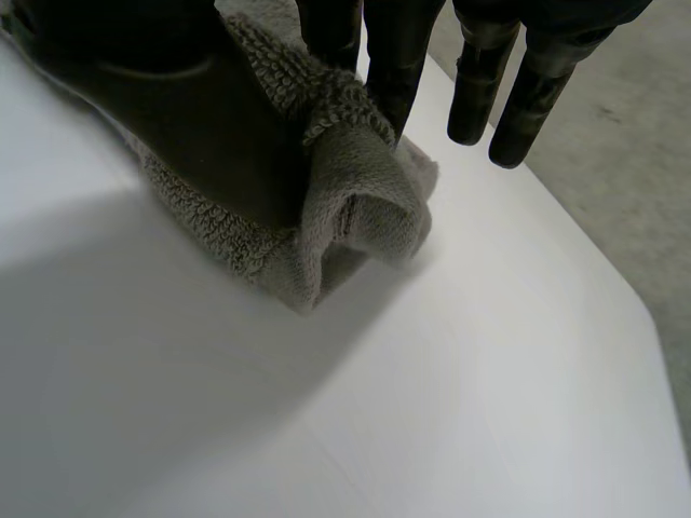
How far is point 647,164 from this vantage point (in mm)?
508

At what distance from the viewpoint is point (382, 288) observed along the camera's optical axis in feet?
0.962

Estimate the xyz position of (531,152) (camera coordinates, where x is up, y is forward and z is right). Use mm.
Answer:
(138, 566, 254)

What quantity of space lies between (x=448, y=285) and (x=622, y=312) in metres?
0.294

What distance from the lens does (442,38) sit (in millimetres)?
578

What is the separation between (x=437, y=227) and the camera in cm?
37.2

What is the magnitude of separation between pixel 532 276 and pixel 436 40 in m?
0.362

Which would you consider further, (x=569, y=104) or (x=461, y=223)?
(x=569, y=104)

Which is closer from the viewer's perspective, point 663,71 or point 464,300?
point 464,300

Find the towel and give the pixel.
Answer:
[356, 195]

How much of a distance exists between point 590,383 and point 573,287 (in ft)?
0.372

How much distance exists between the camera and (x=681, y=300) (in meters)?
0.533

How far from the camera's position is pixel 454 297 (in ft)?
1.091

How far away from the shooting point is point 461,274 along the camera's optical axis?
354 mm

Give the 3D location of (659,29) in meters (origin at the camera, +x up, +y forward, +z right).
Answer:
(0.250, 0.466, 0.350)

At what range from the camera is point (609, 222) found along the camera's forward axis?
0.547 meters

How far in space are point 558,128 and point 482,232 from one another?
0.243 metres

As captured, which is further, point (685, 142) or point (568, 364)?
point (685, 142)
